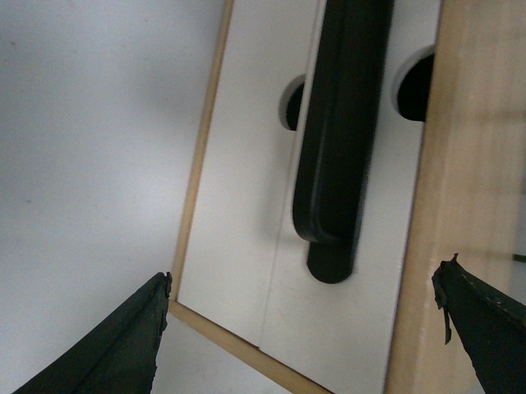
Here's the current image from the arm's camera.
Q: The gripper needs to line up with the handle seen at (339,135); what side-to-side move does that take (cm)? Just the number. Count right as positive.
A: 2.9
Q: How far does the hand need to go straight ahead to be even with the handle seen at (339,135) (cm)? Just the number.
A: 8.1
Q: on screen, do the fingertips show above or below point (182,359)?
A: above
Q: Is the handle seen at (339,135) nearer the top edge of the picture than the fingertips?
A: yes
